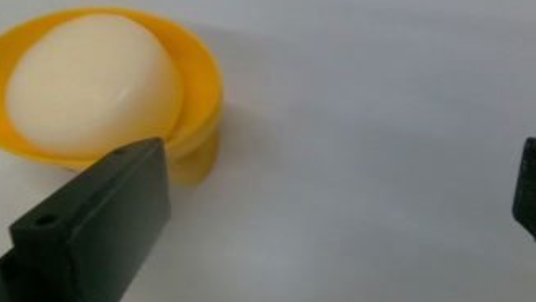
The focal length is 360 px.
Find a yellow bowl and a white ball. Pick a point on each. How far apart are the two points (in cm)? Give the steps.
Yellow bowl: pixel (191, 139), depth ≈ 14.9 cm
White ball: pixel (95, 88), depth ≈ 13.6 cm
Difference in the image plane ≈ 3.9 cm
Depth difference = 14.9 - 13.6 = 1.3 cm
Total distance = √(difference in the image plane² + depth difference²) = √(3.9² + 1.3²) = 4.1 cm
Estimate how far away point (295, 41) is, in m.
0.212
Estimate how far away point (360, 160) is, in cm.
17.6
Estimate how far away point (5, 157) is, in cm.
20.6
